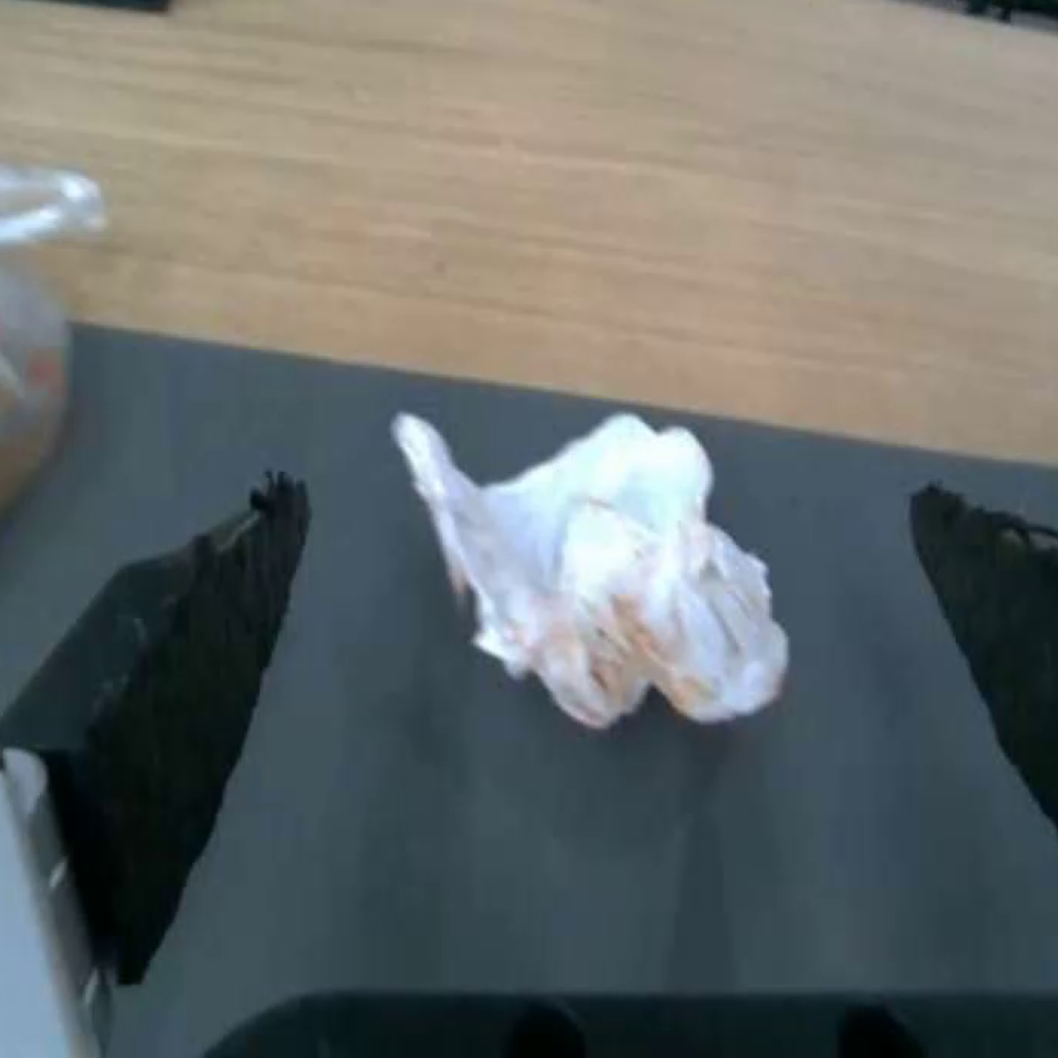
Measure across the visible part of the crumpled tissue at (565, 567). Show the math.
Actual span ≈ 5.8 cm
Edge pixels: (473, 604), (708, 511)
Span in pixels = √((708 - 473)² + (604 - 511)²) = 253 px
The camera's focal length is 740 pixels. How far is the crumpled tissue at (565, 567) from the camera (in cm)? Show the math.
Depth = focal length · actual span / span in pixels = 740 · 5.8 / 253 = 17.0 cm
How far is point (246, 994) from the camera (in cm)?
13.2
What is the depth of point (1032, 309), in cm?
29.1
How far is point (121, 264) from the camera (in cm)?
21.2
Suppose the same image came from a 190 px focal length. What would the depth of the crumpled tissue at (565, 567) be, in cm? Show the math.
Depth = focal length · actual span / span in pixels = 190 · 5.8 / 253 = 4.4 cm
